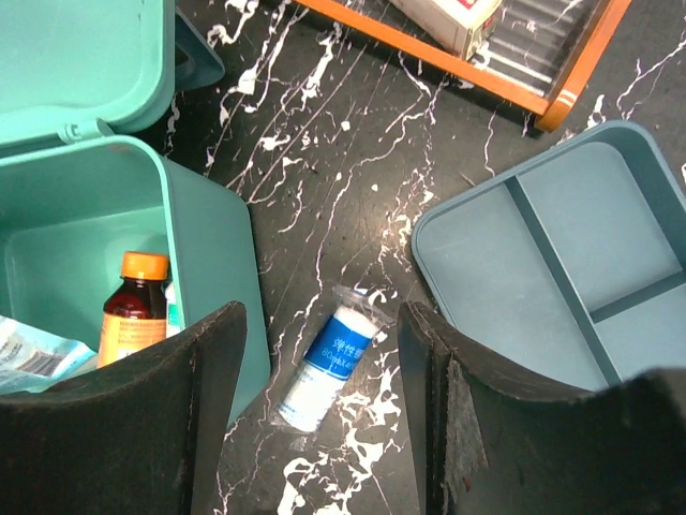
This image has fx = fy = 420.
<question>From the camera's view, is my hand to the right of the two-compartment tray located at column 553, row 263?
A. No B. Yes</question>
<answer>A. No</answer>
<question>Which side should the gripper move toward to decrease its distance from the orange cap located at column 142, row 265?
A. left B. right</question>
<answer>A. left</answer>
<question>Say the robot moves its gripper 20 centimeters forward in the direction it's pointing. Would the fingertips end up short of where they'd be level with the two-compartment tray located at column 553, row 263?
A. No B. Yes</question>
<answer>A. No</answer>
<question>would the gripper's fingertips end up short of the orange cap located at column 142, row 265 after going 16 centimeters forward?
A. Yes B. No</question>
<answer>B. No</answer>
